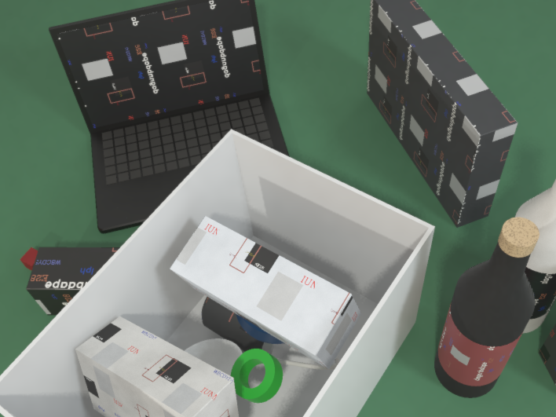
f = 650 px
Query: I'd like the distance from the camera to the point at (31, 155). (Unit: m) Number only.
Result: 1.058
Query: I'd like the distance from the camera to the point at (339, 257). (Unit: m) Number only.
Result: 0.815
Query: What's the distance from my viewpoint to the box seen at (268, 290)? (Unit: m) Number only.
Result: 0.669
